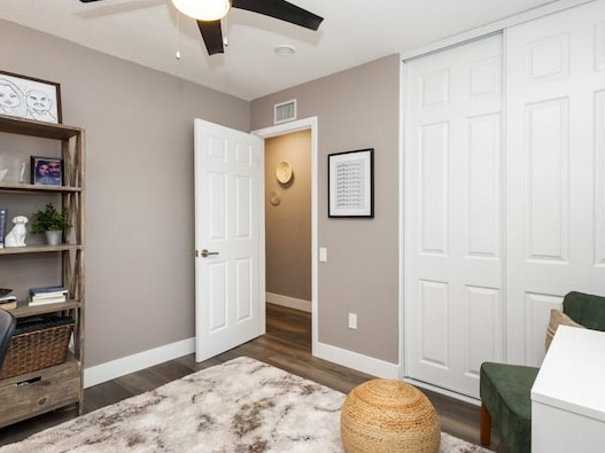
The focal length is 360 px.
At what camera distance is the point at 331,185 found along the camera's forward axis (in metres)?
3.17

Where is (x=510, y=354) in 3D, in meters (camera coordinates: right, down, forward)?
(1.34, 0.83, 2.24)

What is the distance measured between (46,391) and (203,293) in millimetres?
1246

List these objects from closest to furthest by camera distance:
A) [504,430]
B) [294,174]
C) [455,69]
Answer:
[504,430] → [455,69] → [294,174]

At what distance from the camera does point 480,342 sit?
2.39 metres

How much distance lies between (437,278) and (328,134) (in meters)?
1.54

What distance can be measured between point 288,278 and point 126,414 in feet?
10.0

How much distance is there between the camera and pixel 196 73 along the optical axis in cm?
326

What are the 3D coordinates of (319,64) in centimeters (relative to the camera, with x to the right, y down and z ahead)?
(15, -134, 300)

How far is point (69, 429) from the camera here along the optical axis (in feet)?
7.00

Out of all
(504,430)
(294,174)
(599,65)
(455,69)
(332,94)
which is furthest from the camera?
(294,174)

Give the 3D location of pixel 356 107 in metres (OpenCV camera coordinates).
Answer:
(0.46, -1.00, 3.01)

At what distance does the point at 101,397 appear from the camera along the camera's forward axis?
103 inches

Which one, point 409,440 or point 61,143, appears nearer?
point 409,440

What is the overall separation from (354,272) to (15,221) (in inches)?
92.8

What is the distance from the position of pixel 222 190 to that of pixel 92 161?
1.03 metres

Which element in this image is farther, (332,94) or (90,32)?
(332,94)

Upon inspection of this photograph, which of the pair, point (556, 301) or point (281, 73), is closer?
point (556, 301)

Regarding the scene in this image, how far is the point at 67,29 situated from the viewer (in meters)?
2.56

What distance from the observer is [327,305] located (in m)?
3.25

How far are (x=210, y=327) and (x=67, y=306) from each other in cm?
120

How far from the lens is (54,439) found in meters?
2.03

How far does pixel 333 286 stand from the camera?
3.20 meters
